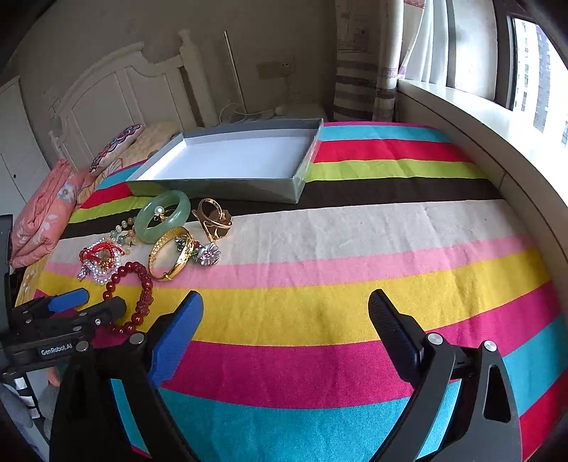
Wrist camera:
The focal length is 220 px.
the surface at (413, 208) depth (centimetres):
19.4
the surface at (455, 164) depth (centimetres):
23.7
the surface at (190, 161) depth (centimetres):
34.0
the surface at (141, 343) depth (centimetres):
6.2
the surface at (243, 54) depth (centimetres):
75.2
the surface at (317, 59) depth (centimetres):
76.7
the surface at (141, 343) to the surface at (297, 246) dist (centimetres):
14.3
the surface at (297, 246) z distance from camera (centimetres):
18.6
